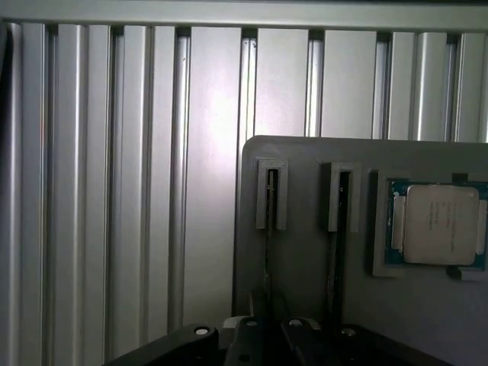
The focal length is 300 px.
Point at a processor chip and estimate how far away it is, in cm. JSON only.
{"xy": [438, 225], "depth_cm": 15.5}
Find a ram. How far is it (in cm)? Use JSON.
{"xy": [267, 252], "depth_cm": 16.8}
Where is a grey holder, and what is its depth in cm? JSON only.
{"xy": [306, 290], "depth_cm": 17.0}
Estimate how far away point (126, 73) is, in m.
0.174
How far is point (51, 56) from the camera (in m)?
0.174
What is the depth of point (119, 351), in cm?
17.6
